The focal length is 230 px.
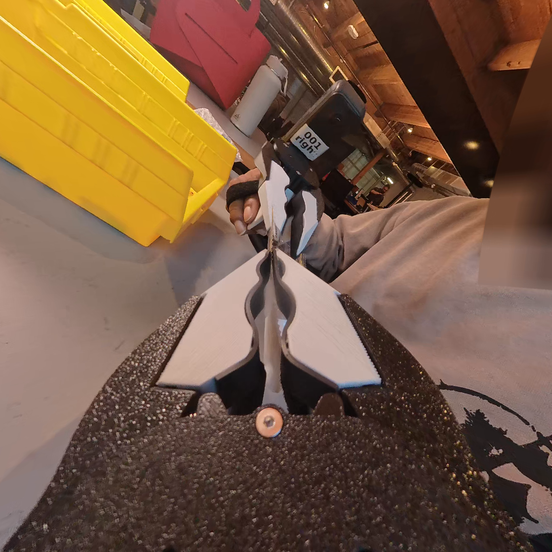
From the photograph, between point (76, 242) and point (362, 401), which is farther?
point (76, 242)

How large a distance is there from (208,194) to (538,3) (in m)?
4.50

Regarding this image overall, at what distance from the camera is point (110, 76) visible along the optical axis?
313mm

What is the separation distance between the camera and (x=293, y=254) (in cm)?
20.4

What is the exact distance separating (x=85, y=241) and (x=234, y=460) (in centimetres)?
22.7

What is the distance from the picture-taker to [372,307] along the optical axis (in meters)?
0.34

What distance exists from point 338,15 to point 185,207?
279.83 inches

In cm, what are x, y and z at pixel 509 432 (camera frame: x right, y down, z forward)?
(19.7, 13.2, 19.6)

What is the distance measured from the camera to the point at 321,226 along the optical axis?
0.45 metres

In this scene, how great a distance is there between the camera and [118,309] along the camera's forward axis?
0.18 m

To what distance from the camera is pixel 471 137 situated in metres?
3.82

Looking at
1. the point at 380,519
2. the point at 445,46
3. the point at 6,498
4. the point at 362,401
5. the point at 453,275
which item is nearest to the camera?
the point at 380,519

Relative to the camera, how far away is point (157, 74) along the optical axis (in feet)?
1.61

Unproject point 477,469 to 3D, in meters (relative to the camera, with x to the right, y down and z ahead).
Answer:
(0.171, 0.164, 0.196)

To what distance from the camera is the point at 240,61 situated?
810mm

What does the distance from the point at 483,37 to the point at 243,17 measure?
13.685ft
